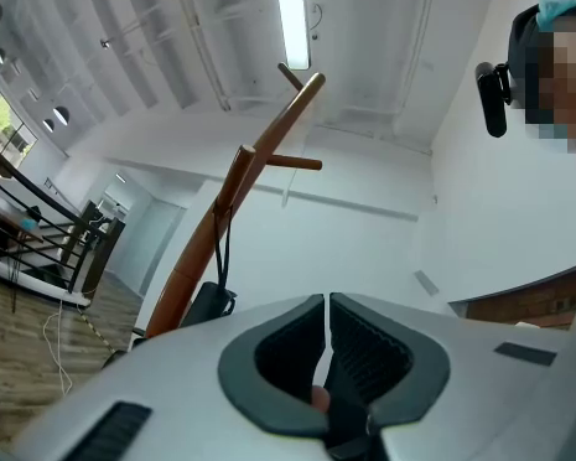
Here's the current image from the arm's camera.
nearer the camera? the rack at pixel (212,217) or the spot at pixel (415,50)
The rack at pixel (212,217)

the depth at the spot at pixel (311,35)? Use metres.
1.243 m

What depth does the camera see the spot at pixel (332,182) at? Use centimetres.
164.2 cm

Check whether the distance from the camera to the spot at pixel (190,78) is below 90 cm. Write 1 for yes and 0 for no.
0

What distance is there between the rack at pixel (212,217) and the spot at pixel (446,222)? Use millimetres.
1668 mm

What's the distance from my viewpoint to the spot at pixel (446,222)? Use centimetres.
118.4 cm

